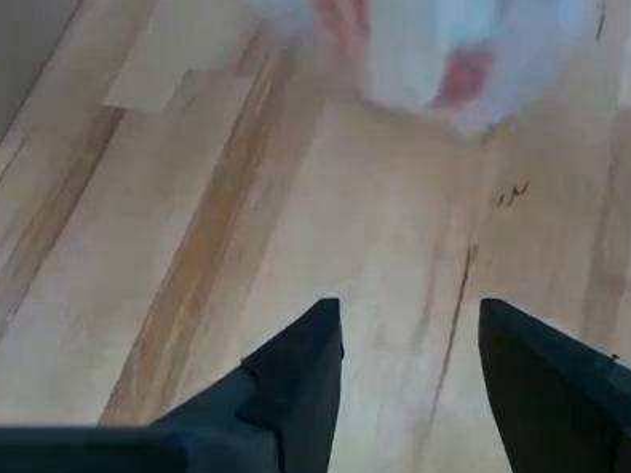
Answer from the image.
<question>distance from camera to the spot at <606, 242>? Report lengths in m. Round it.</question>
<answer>Estimated at 0.19 m.</answer>
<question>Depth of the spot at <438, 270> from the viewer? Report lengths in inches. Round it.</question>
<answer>Looks like 8 in.</answer>
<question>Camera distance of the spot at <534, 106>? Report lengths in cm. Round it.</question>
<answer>Somewhere near 23 cm.</answer>
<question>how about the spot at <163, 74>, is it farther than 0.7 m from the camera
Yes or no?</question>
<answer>No.</answer>
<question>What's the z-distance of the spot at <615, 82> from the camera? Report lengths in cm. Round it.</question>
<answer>Its depth is about 22 cm.</answer>
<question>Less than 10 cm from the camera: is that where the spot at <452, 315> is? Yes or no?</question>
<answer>No.</answer>
